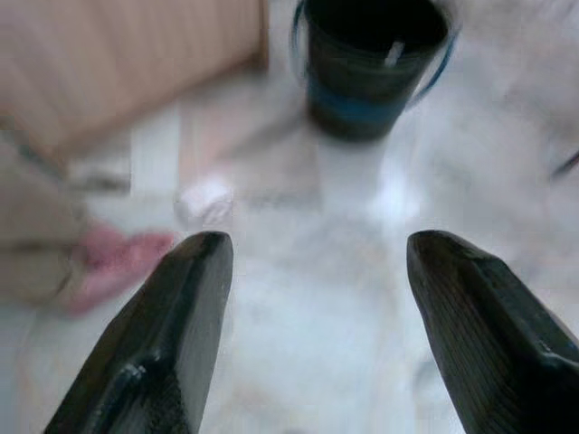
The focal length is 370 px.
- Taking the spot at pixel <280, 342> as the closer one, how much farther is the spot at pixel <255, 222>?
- 11.7 cm
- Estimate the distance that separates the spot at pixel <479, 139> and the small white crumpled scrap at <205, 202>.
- 71.7 cm
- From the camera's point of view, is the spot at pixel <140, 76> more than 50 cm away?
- yes
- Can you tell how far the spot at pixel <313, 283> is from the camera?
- 76.0 cm
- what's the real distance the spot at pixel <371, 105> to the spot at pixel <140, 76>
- 50.7 cm
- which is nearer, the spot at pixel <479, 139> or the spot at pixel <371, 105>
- the spot at pixel <371, 105>
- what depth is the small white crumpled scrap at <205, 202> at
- 82.7 cm
